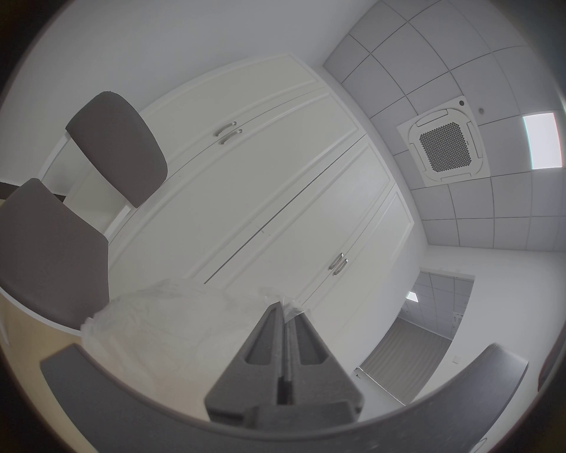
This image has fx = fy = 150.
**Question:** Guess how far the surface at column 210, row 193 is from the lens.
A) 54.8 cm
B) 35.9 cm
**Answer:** A

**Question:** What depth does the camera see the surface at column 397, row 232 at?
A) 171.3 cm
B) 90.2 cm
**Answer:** B

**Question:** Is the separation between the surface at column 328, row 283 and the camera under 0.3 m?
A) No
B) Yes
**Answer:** A

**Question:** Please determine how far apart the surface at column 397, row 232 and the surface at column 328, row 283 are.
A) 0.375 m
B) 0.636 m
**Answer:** B

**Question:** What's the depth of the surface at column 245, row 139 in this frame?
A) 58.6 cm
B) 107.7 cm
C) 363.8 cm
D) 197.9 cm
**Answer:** A

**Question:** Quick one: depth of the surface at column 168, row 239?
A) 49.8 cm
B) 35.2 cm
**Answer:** A

